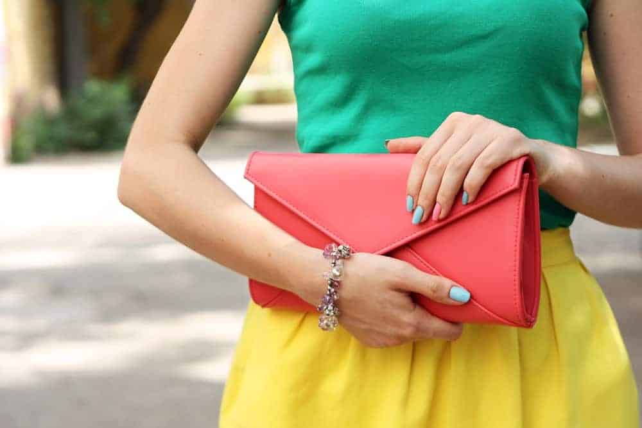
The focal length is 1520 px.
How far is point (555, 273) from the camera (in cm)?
143.6
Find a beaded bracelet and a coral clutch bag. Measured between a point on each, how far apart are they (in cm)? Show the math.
Beaded bracelet: at (332, 285), depth ~ 130.5 cm
Coral clutch bag: at (388, 228), depth ~ 133.0 cm
Offset in the image plane ~ 6.9 cm
Depth offset = 133.0 - 130.5 = 2.5 cm
Distance = sqrt(offset in the image plane**2 + depth offset**2) = sqrt(6.9**2 + 2.5**2) = 7.3 cm
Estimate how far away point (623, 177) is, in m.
1.378
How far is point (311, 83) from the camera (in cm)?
141.7
